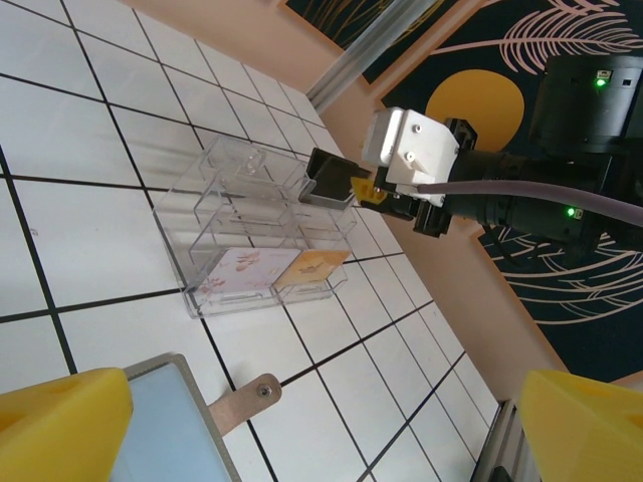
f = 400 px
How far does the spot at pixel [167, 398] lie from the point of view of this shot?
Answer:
approximately 24.4 cm
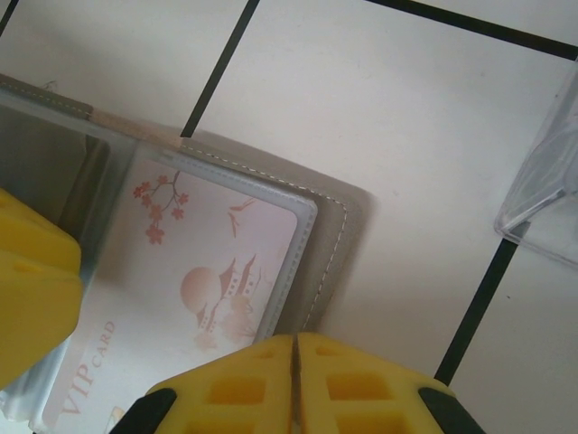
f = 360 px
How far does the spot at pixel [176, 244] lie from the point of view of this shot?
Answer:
approximately 10.2 cm
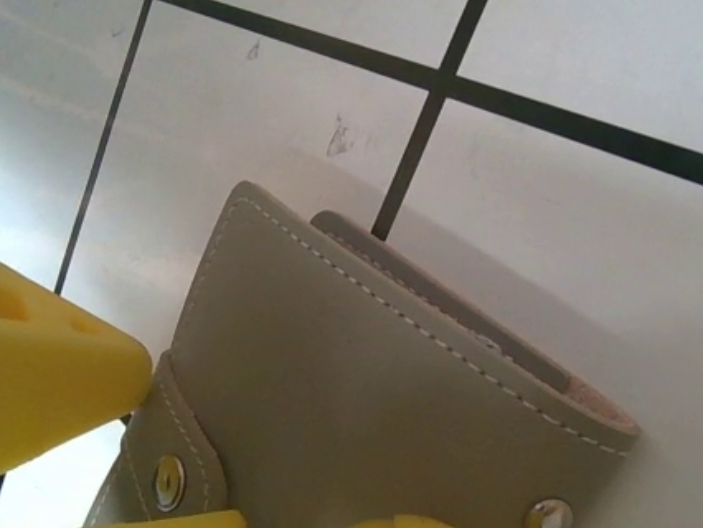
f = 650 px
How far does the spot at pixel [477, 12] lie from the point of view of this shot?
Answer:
approximately 11.3 cm
